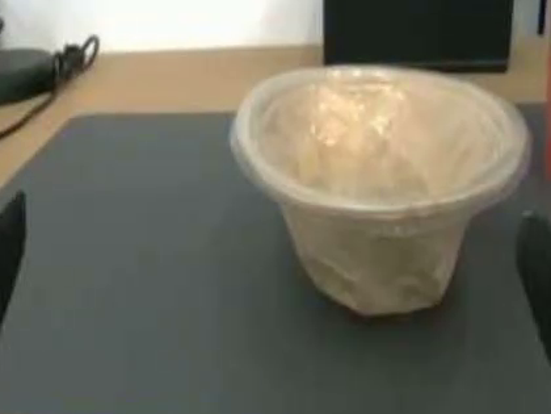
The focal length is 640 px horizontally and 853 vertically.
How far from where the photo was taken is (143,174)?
0.503 meters

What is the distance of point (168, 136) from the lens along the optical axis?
570mm

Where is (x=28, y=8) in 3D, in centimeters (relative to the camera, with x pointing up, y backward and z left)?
(21.3, -89.0, 35.4)

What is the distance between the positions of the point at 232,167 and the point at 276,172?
0.221 m

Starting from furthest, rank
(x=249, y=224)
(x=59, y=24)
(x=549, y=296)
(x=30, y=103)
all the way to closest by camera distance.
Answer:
(x=59, y=24) → (x=30, y=103) → (x=249, y=224) → (x=549, y=296)

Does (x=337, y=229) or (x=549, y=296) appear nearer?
(x=549, y=296)

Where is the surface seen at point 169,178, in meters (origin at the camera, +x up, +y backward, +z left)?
(0.017, -0.496, 0.083)

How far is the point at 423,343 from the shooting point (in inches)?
12.35

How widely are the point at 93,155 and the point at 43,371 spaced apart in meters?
0.256

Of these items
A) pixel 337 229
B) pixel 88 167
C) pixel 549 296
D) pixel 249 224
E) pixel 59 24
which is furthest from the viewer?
pixel 59 24

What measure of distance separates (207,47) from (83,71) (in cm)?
16.7

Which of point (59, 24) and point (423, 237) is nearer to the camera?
point (423, 237)

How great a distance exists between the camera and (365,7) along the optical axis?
2.274 feet

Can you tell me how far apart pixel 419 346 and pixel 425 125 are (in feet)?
0.408

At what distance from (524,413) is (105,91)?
22.02 inches

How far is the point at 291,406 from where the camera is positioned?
0.283 meters

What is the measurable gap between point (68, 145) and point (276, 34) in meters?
0.382

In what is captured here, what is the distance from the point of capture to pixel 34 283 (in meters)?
0.374

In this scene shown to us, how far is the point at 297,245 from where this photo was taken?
12.31 inches

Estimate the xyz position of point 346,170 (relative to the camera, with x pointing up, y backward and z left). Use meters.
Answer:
(0.017, -0.401, -0.043)

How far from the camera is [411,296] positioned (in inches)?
12.48

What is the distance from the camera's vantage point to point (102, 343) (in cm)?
32.4

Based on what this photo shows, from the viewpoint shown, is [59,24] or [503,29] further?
[59,24]
